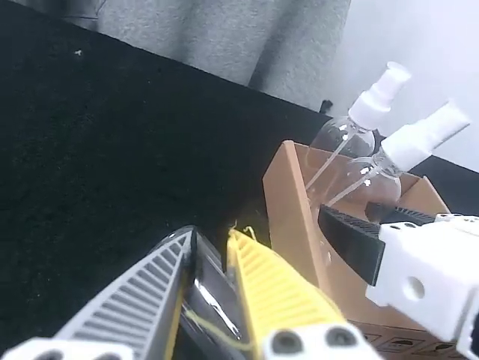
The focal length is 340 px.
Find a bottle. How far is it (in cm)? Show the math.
Position in the image: (368, 179)
Edges: (349, 205), (451, 103)
Apparent size = √((451 - 349)² + (205 - 103)²) = 144 px
True size ≈ 8.4 cm
Distance = focal length · true size / apparent size = 340 · 8.4 / 144 = 19.8 cm
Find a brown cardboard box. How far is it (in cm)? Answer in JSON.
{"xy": [298, 240], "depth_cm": 23.0}
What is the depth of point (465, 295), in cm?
12.8
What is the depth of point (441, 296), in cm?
13.7
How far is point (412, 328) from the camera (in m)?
0.204
